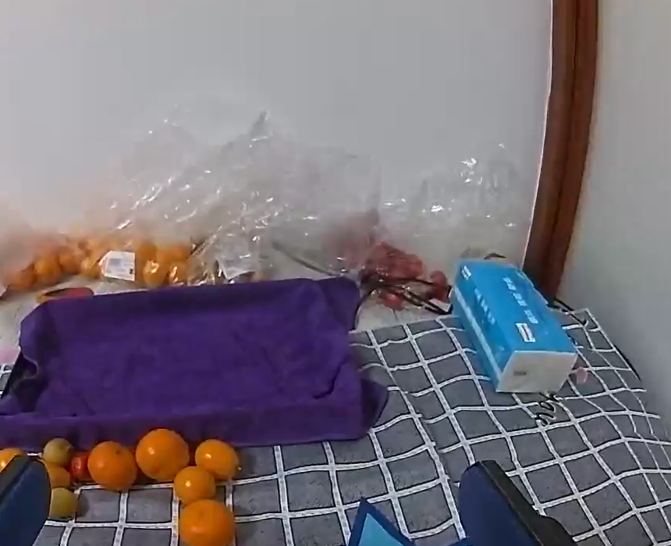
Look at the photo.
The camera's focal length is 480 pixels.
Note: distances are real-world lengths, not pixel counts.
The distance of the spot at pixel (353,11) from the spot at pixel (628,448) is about 61.0cm.
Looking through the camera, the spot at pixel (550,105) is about 67.2cm away.
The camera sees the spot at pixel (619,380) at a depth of 49.2cm.
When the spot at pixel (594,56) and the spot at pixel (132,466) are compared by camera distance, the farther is the spot at pixel (594,56).
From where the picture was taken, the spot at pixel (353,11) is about 59.0cm away.
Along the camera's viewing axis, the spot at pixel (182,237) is 62.4cm out.
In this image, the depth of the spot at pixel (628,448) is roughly 38.0cm.
